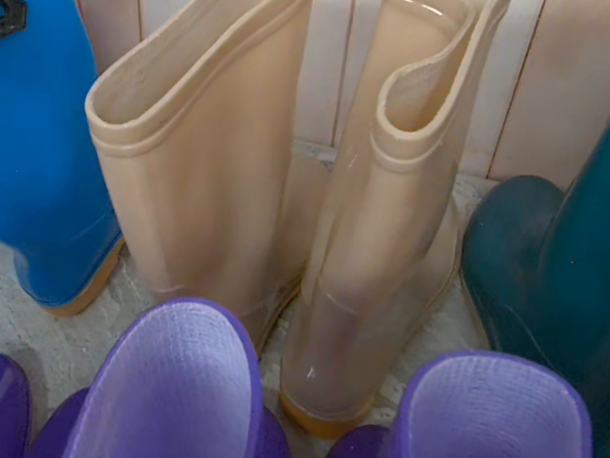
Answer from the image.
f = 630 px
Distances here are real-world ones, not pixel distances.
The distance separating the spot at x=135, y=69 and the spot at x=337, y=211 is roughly 124 millimeters.
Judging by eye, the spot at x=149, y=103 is 278 millimeters from the camera.
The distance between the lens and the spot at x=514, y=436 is 189 millimeters.
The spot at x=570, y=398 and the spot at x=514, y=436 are 17 millimeters apart.
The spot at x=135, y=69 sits 279 millimeters from the camera.
